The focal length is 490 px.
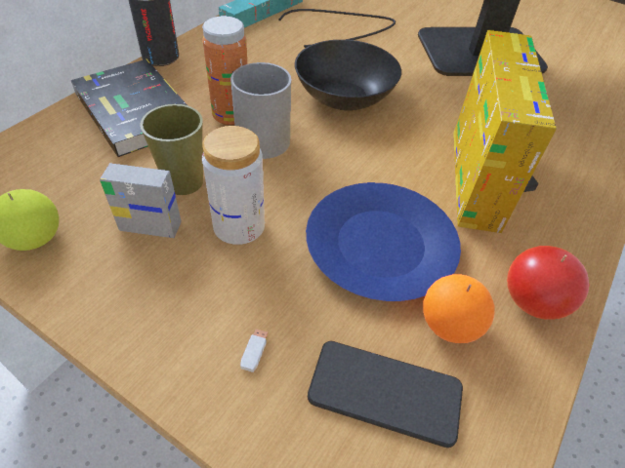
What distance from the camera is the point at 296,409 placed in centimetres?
48.0

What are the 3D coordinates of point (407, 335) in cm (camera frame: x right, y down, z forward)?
(10.5, 11.3, 53.9)

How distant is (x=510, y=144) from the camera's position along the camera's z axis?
54.0 centimetres

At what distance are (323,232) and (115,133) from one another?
0.341 meters

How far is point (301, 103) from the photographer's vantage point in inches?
32.08

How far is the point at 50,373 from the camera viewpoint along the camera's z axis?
146.4 centimetres

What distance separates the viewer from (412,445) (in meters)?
0.463

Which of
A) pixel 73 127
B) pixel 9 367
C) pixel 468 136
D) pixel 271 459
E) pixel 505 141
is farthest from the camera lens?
pixel 9 367

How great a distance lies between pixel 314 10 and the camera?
103.1 cm

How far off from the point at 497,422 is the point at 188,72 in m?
0.725

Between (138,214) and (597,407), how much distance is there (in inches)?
59.26

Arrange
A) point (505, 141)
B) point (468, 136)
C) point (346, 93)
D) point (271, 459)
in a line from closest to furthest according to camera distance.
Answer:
point (271, 459)
point (505, 141)
point (468, 136)
point (346, 93)

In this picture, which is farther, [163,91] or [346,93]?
[346,93]

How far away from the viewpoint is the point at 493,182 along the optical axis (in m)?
0.584

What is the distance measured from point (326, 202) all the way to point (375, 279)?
130 millimetres

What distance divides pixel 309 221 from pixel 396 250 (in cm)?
11.6

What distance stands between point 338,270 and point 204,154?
7.97 inches

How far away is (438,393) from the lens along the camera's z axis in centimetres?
48.9

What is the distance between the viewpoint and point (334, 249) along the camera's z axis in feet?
1.986

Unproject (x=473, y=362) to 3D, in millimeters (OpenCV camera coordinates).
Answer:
(172, 138, 522)

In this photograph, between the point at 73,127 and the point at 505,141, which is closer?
the point at 505,141

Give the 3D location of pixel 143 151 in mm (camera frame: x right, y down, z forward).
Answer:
(-249, -121, 717)

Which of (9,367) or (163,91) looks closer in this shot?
(163,91)
